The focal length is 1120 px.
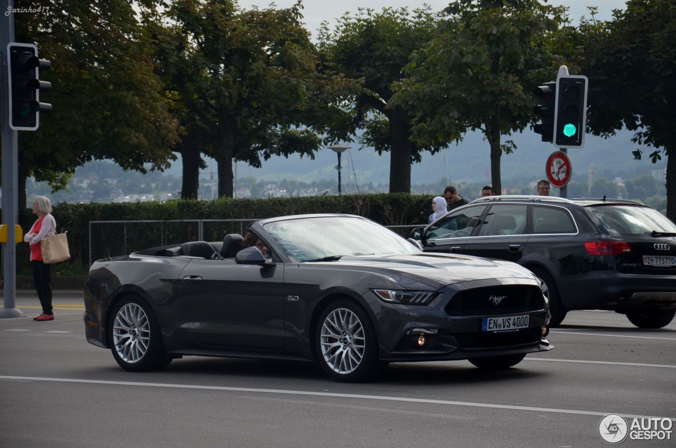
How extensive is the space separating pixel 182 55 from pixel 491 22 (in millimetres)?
17230

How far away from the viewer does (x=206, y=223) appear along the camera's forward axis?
26453 mm

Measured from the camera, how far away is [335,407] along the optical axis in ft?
26.2

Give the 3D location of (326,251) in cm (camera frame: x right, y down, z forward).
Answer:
(-10, 24, 993)

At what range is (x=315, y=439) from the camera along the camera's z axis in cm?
680

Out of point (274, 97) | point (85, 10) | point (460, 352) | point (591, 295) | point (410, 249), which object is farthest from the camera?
point (274, 97)

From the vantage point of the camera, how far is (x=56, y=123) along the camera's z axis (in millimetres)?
31078

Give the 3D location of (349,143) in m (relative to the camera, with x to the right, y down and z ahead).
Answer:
(0.61, -4.30, 59.75)

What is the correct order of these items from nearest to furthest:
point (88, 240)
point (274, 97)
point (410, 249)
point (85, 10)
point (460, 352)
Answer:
point (460, 352), point (410, 249), point (88, 240), point (85, 10), point (274, 97)

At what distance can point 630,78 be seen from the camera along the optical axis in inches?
1526

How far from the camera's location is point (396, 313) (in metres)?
8.77

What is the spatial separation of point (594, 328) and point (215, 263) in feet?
19.6

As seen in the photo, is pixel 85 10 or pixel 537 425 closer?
pixel 537 425

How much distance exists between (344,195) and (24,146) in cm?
1013

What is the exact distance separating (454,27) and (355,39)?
22.4m

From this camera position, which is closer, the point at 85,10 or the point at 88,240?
the point at 88,240

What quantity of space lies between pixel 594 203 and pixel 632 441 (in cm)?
791

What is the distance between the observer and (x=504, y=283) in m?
9.07

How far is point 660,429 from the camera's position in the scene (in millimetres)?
6824

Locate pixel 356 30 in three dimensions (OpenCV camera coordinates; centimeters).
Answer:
(94, -964, 5591)

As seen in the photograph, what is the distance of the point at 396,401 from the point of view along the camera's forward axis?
815 centimetres

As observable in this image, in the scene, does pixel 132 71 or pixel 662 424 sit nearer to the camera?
pixel 662 424

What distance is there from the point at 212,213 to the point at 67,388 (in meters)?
17.4
